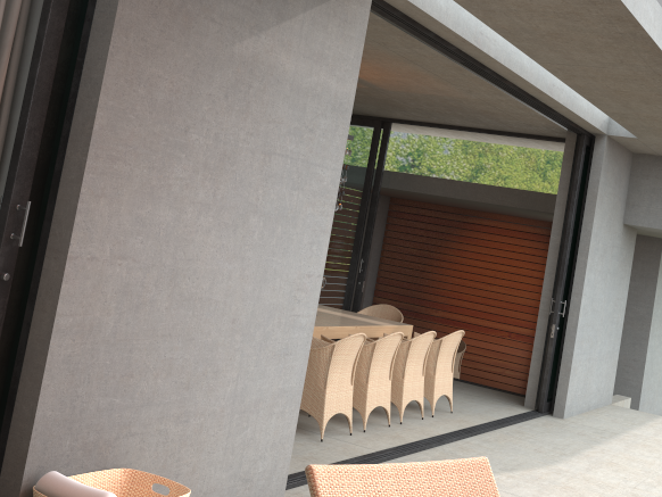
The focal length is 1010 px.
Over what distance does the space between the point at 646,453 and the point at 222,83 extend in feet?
23.1

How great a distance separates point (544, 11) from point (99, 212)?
10.7ft

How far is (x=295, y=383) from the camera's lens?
6121 millimetres

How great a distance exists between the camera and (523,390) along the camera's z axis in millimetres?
16384

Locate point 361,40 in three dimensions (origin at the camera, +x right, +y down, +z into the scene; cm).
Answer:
(19, -129, 612)

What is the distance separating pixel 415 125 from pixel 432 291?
4092mm

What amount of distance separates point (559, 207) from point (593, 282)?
99 centimetres

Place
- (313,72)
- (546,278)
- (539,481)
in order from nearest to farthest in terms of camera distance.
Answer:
(313,72) < (539,481) < (546,278)

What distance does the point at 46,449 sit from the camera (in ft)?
14.4

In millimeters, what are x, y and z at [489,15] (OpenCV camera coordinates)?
(1062, -1557, 6575)

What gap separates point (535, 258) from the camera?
1640 centimetres

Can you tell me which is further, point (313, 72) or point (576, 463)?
point (576, 463)

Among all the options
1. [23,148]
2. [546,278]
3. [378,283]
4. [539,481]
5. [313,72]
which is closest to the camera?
[23,148]

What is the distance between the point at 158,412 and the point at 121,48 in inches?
70.5

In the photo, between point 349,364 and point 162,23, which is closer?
point 162,23

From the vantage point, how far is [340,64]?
5.95 metres

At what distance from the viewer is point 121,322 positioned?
466cm

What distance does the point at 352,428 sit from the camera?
8.84m

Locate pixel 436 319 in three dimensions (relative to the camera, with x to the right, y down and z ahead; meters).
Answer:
(1.78, 1.18, 17.18)

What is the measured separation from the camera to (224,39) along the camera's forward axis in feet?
16.2

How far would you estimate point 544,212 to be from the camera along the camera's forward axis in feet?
43.8

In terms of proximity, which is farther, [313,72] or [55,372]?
[313,72]

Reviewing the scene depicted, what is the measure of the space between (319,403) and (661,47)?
3781 mm
